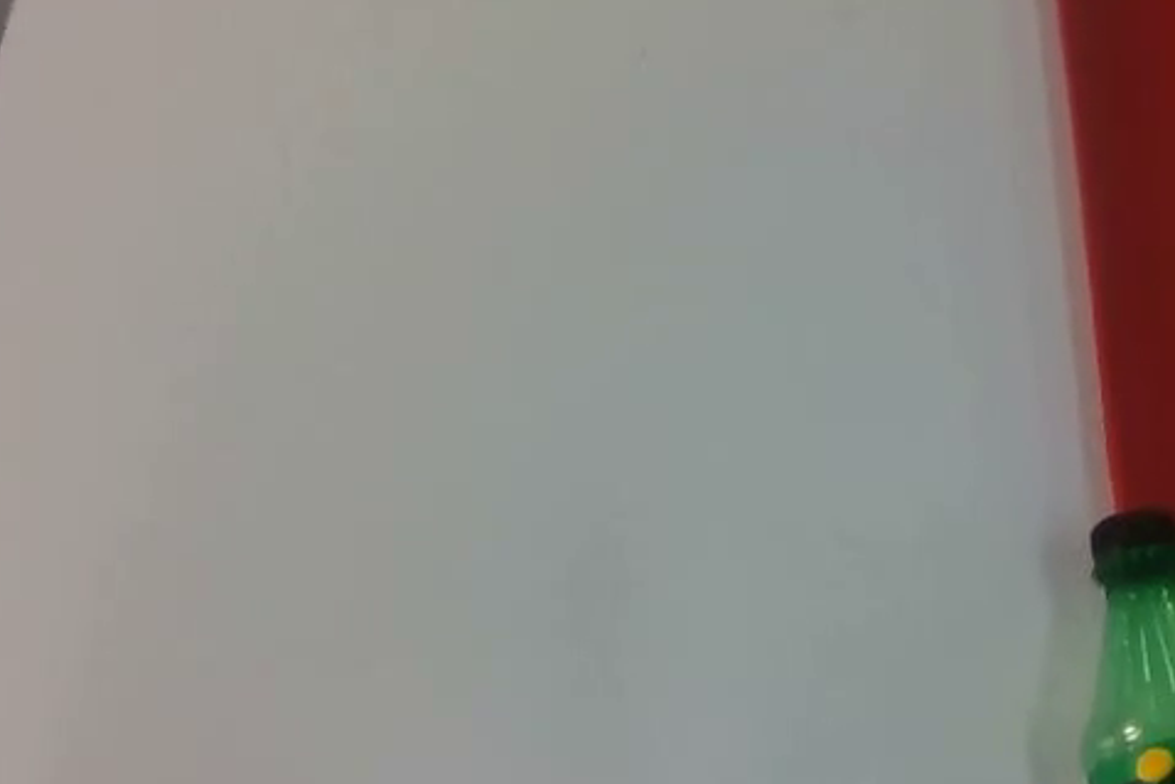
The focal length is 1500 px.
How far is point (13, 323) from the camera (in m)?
0.575
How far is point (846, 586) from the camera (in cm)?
52.1
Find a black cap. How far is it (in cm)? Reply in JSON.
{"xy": [1136, 546], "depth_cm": 48.1}
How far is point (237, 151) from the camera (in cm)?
61.1
